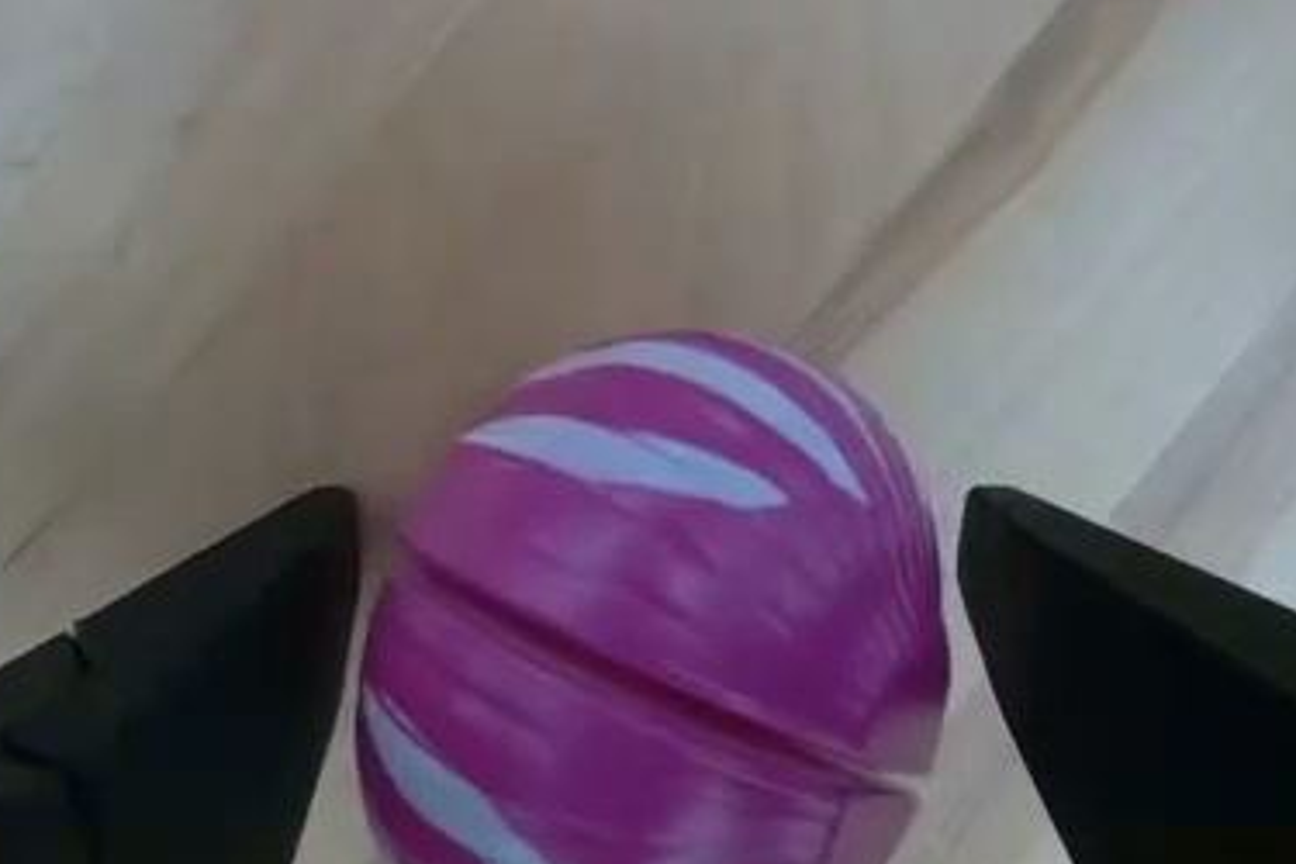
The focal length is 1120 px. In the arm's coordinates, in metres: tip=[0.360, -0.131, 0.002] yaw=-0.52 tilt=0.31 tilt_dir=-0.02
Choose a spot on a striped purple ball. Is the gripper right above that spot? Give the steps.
Striped purple ball: at (661, 637)
Spot straight below the gripper: (669, 547)
Gap right in the image ≈ -0.012 m
Gap up in the image ≈ 0.006 m (as if seen from straight overhead; perspective puts the point's pixel below the landing spot)
Image right, in the arm's axes = (cos(yaw), sin(yaw)) = (cos(-0.52), sin(-0.52)) = (0.868, -0.497)
Image up, in the arm's axes = (-sin(yaw), cos(yaw)) = (0.497, 0.868)
Move = gap right · image right + gap up · image up = -0.012 · (0.868, -0.497) + 0.006 · (0.497, 0.868) = (-0.007, 0.011) m
Goal = tip + move = (0.360, -0.131) + (-0.007, 0.011) = (0.353, -0.120) m
Length of the move = √((-0.007)² + 0.011²) = 0.013 m
Lined up (within 0.02 m)? 0.013 < 0.02, so yes
